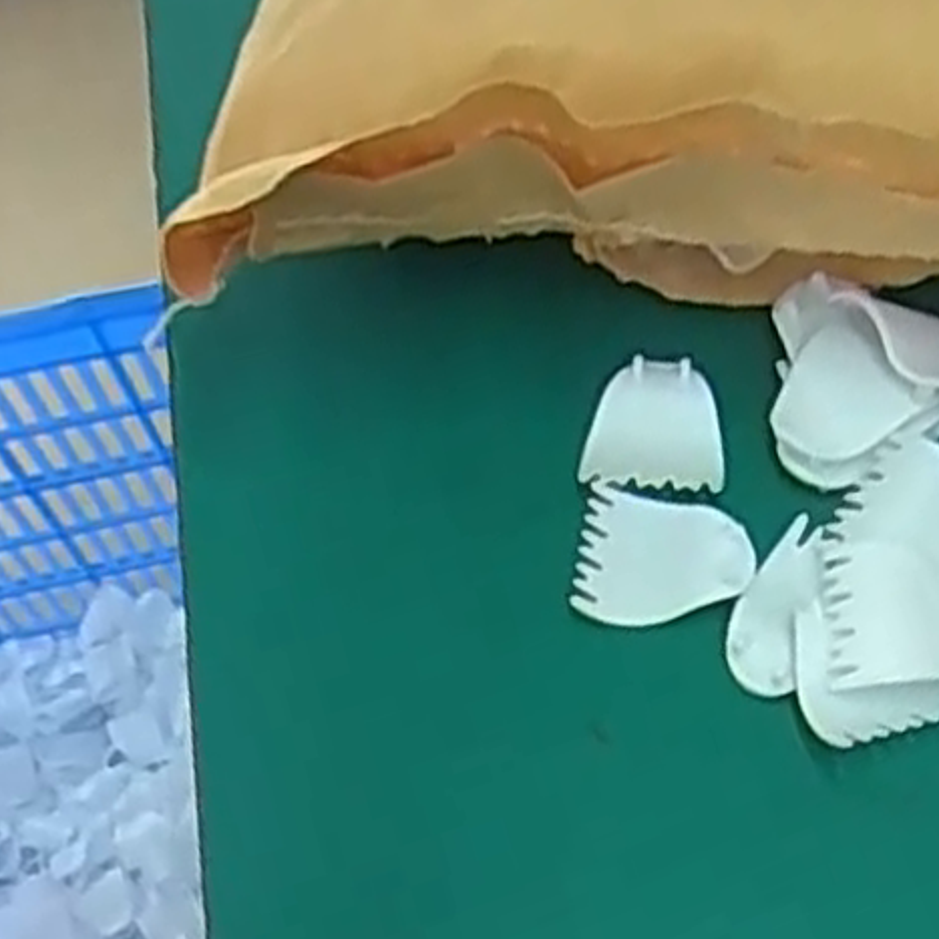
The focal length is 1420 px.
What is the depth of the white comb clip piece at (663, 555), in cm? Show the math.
Opposite edges: (574, 566), (756, 566)
Real span: about 4.8 cm
Apparent span = 756 - 574 = 182 px
Distance = focal length * real span / apparent span = 1420 * 4.8 / 182 = 37.5 cm
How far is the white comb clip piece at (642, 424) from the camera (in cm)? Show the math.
Opposite edges: (577, 467), (725, 467)
Real span: about 4.1 cm
Apparent span = 725 - 577 = 148 px
Distance = focal length * real span / apparent span = 1420 * 4.1 / 148 = 39.3 cm
